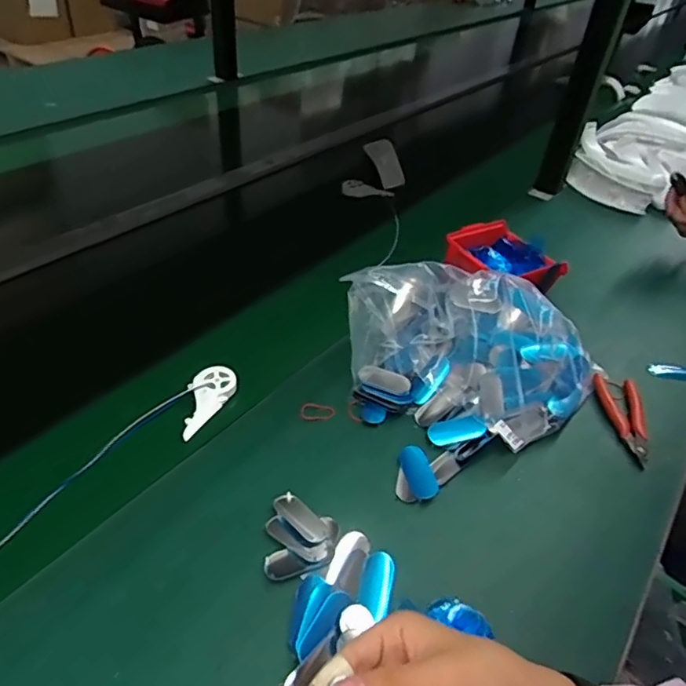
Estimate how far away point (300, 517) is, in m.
0.478
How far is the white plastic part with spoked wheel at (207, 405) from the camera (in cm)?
58.0
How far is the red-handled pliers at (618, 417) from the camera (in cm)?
60.1
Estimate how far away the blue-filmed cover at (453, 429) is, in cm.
56.3
